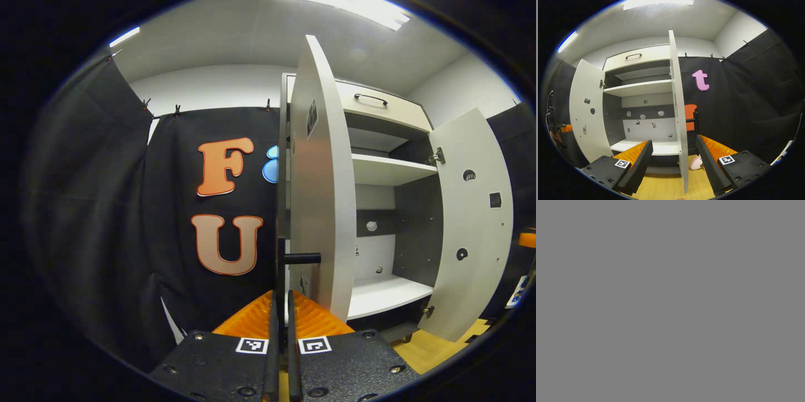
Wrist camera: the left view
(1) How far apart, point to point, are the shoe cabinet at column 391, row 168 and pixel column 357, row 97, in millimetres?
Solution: 264
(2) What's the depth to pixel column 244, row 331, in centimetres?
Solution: 7.4
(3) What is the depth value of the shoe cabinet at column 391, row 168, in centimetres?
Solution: 40.8
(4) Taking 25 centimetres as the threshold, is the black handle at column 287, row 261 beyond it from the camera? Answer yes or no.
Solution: No.
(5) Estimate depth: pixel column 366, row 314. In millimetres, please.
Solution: 328
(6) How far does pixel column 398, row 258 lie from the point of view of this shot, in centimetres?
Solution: 61.4
